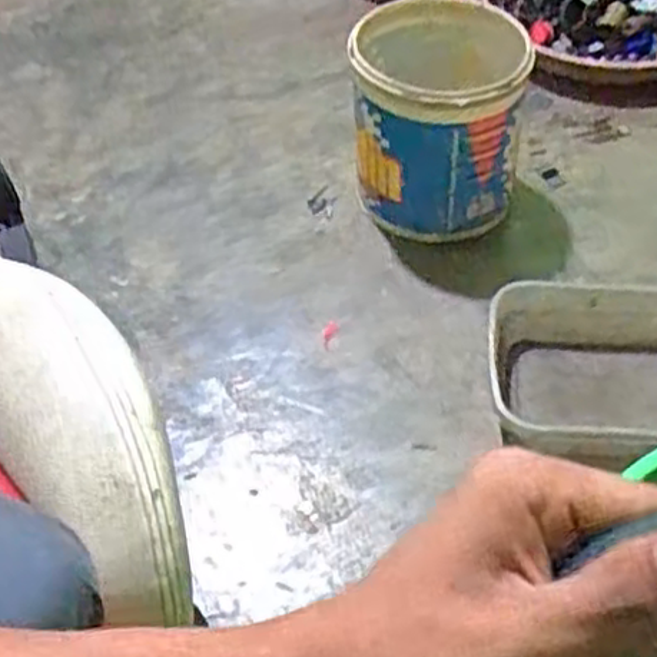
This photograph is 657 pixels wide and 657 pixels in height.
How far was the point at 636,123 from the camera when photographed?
1.132 m

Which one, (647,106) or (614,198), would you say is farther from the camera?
(647,106)

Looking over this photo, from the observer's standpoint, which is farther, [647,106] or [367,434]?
[647,106]

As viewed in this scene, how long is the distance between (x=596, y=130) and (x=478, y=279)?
0.289 meters

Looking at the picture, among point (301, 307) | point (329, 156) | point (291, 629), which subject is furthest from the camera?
point (329, 156)

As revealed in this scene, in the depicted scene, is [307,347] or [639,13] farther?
[639,13]

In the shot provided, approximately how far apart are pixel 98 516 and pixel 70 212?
544mm

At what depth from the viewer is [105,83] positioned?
3.918 ft

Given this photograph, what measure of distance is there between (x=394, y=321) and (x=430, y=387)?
0.089 metres

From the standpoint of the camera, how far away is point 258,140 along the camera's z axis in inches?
45.33

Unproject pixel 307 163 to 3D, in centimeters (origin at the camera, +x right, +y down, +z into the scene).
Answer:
(-2.3, -19.1, 109.6)

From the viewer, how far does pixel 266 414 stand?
874 millimetres

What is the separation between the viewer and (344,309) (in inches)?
37.10

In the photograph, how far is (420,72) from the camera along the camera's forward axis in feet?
3.384

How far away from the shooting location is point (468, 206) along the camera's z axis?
3.182 ft

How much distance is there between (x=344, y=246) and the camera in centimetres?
100.0

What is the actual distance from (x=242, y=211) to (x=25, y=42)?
47.5 cm

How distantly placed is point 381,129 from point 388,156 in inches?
1.20

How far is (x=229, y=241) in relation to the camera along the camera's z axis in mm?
1037

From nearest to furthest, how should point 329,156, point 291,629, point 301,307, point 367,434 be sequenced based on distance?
1. point 291,629
2. point 367,434
3. point 301,307
4. point 329,156

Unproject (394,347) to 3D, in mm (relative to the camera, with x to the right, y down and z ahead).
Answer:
(64, 18, 898)

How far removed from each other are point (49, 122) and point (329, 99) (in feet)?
1.097

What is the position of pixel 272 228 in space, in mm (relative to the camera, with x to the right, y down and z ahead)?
(-60, -110, 1039)
